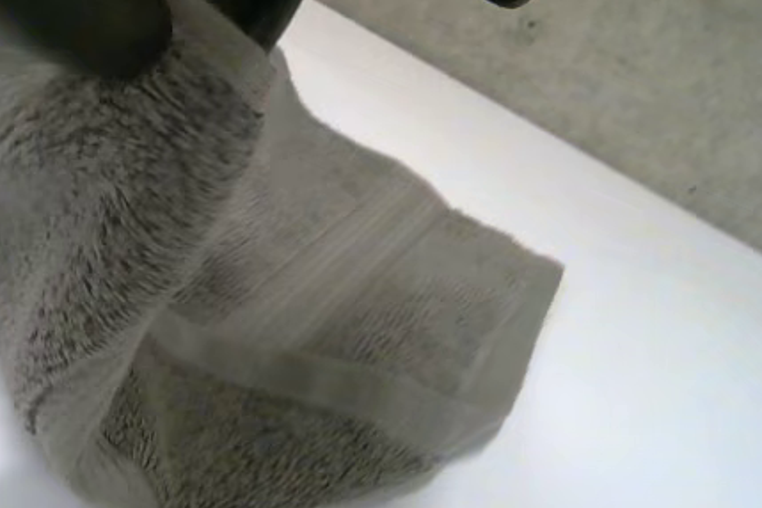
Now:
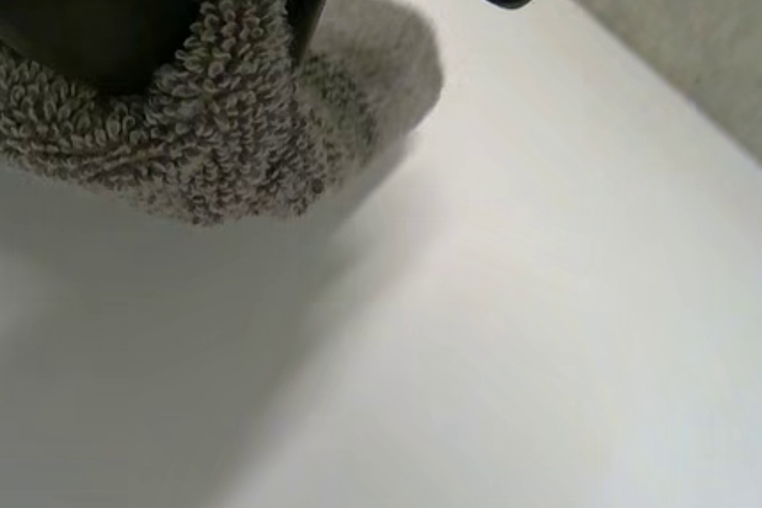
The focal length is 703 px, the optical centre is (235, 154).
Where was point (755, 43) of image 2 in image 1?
[736, 148]
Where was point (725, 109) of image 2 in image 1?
[727, 214]
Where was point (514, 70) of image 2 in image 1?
[515, 222]
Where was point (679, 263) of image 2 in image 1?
[738, 398]
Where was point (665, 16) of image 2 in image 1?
[642, 136]
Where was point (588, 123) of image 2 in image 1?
[602, 262]
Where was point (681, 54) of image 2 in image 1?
[668, 168]
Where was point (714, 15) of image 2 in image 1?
[689, 127]
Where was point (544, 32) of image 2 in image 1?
[533, 175]
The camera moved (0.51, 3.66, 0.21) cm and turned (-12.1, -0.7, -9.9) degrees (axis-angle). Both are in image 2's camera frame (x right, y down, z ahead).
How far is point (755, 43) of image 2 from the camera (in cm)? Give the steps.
Same point in image 1: (736, 148)
Lens distortion: too large to triangulate
Depth by eye ≈ 55.2 cm
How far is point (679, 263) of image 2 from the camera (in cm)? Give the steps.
Same point in image 1: (738, 398)
Lens distortion: too large to triangulate
Depth by eye ≈ 41.9 cm
